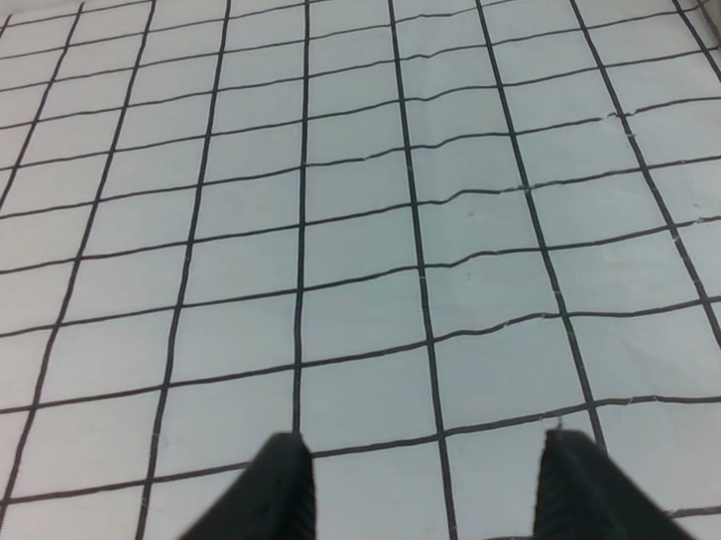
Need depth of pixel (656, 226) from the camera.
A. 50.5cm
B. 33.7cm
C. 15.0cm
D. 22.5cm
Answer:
B.
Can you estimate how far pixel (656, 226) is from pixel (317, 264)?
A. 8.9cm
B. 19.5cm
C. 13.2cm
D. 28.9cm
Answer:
C.
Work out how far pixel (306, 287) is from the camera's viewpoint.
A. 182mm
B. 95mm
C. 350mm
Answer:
C.
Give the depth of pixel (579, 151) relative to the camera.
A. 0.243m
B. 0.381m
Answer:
B.
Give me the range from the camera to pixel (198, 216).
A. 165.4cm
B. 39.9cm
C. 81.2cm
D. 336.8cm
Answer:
B.
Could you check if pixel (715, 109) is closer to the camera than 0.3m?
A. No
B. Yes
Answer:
A.
